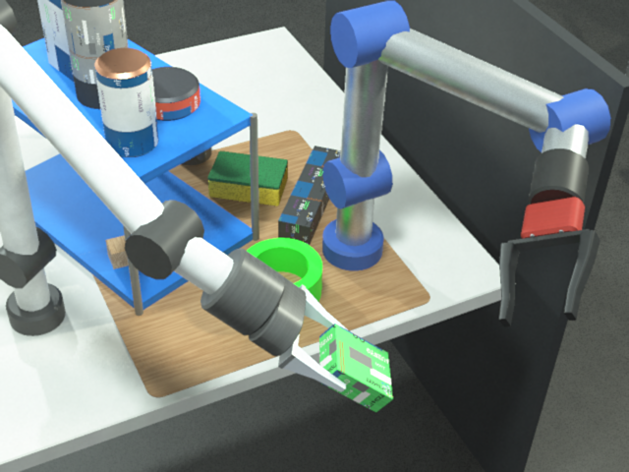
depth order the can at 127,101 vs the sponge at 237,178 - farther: the sponge
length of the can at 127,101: 0.4 ft
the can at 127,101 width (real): 0.2 ft
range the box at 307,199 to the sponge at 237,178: 0.4 ft
